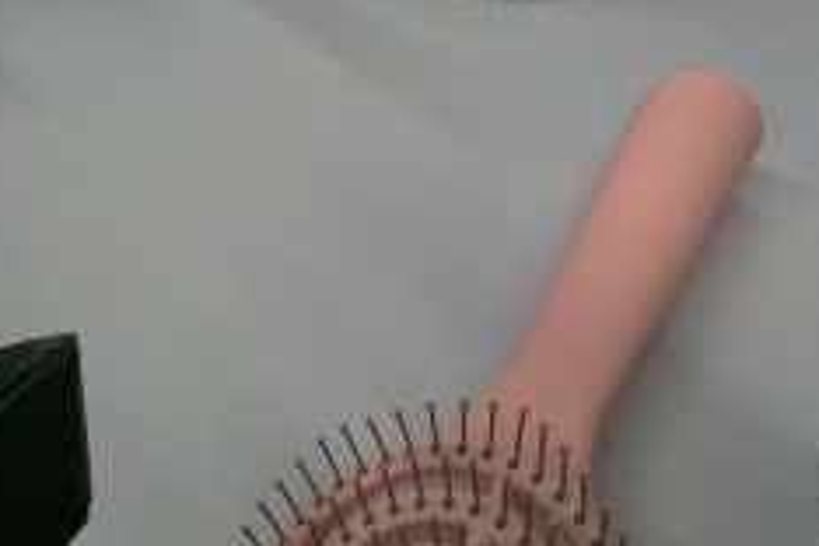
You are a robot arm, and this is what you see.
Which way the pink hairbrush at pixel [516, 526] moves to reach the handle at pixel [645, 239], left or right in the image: right.
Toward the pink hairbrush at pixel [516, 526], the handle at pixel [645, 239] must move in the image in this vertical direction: down.
